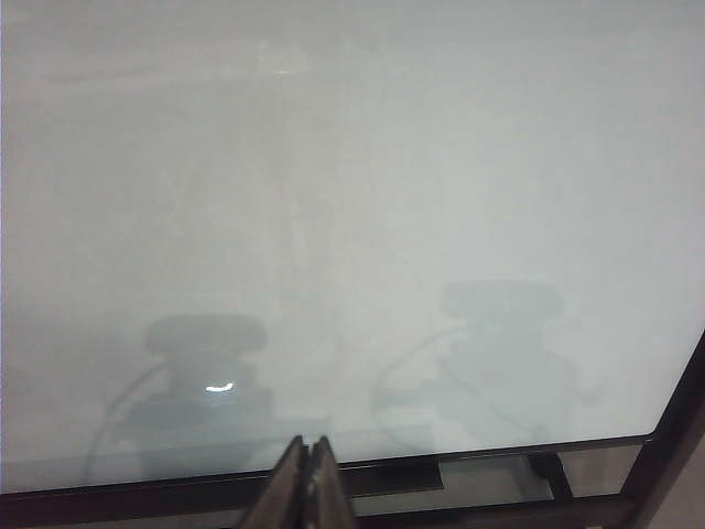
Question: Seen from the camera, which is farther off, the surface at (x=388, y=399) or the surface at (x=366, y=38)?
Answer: surface at (x=388, y=399)

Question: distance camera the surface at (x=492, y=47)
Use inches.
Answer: 10.5

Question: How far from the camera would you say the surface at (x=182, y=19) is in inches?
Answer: 9.7

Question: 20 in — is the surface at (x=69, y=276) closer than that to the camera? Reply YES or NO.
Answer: YES

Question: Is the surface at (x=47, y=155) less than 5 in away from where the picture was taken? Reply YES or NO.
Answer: NO

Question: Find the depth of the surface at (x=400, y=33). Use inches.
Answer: 10.2

